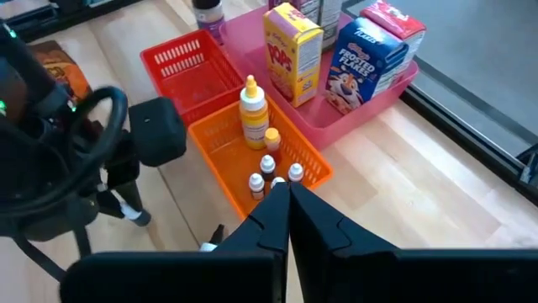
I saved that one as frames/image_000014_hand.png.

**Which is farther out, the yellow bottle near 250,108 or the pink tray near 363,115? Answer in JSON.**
{"answer": "pink tray"}

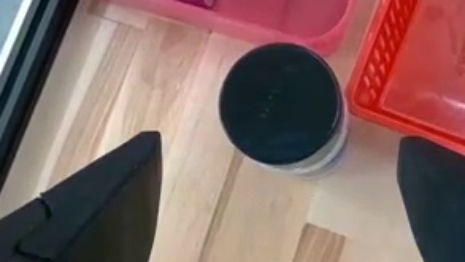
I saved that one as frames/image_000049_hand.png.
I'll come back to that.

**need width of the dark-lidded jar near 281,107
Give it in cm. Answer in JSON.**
{"answer_cm": 4.6}

